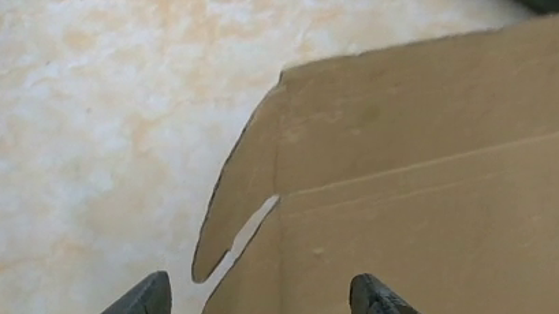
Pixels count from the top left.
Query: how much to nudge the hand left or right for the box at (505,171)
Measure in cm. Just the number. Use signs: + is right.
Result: 10.4
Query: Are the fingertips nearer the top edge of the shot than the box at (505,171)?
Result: no
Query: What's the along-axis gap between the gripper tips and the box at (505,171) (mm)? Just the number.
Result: 86
